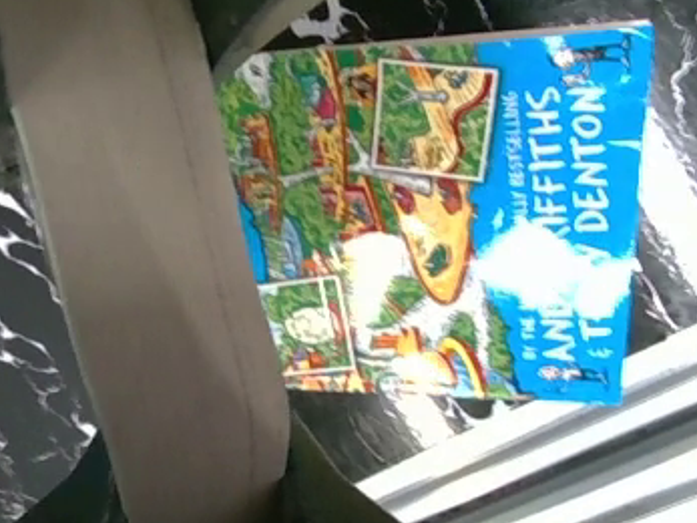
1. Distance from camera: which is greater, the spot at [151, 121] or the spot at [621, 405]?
spot at [621, 405]
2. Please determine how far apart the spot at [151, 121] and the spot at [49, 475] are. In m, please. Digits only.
0.350
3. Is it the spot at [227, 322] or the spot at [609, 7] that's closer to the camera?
spot at [227, 322]
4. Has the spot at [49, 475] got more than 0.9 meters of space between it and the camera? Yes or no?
no
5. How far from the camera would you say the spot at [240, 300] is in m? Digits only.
0.085
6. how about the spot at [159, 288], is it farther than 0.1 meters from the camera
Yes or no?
no
